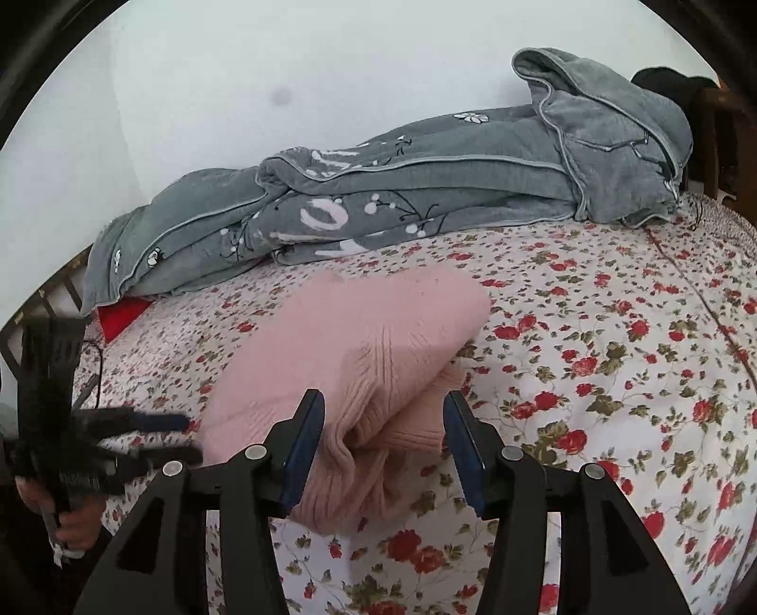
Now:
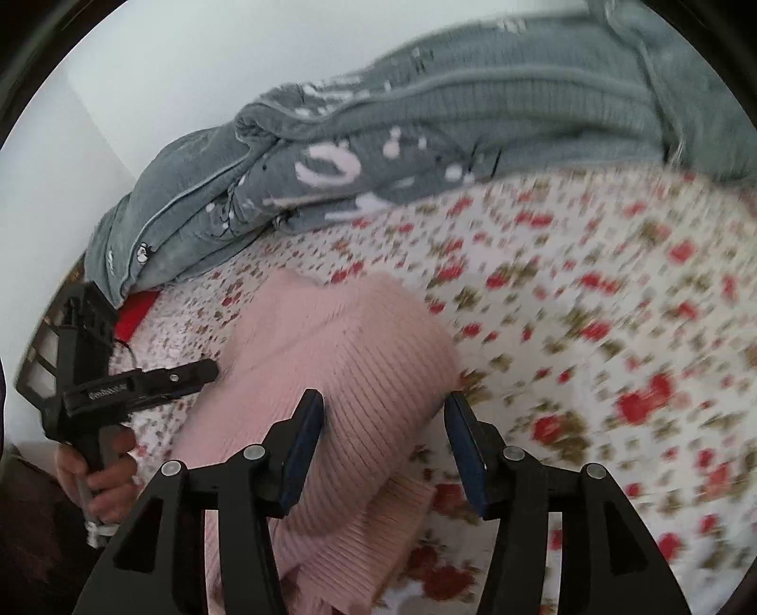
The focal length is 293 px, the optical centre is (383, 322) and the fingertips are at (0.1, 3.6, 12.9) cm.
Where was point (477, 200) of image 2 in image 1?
[424, 247]
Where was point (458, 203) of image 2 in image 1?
[411, 248]
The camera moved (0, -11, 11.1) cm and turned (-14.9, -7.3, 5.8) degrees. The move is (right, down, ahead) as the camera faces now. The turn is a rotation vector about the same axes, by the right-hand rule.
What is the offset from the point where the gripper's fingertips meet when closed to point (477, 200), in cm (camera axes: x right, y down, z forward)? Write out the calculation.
Same point in image 1: (424, 247)
Lens distortion: too large to triangulate
Estimated depth: about 29.5 cm
Right of the camera: about 10.5 cm
Down from the camera: about -13.6 cm
Offset = (right, down, depth) - fingertips = (10.5, -13.6, 29.5) - (0.1, 3.6, 12.9) = (10.4, -17.2, 16.6) cm
Between the fingers? no
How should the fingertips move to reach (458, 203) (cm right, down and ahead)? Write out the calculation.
Same point in image 1: (411, 248)
Lens distortion: too large to triangulate
Estimated depth: about 30.8 cm
Right of the camera: about 8.6 cm
Down from the camera: about -13.7 cm
Offset = (right, down, depth) - fingertips = (8.6, -13.7, 30.8) - (0.1, 3.6, 12.9) = (8.5, -17.3, 17.9) cm
Between the fingers? no
